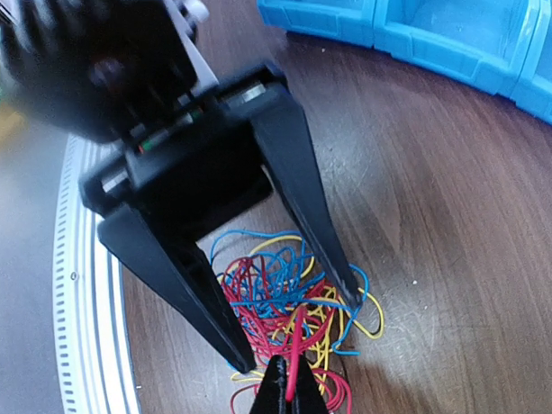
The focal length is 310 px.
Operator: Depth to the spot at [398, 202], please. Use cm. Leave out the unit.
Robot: 24.5
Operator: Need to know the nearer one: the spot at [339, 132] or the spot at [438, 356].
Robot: spot at [438, 356]
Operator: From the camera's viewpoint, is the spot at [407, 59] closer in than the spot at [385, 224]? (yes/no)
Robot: no
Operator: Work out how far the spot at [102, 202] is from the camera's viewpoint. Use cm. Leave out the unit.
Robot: 11.6
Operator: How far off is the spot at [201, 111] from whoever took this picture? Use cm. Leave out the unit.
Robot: 11.9
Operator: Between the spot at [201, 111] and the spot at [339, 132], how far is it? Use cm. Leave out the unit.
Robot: 19.3
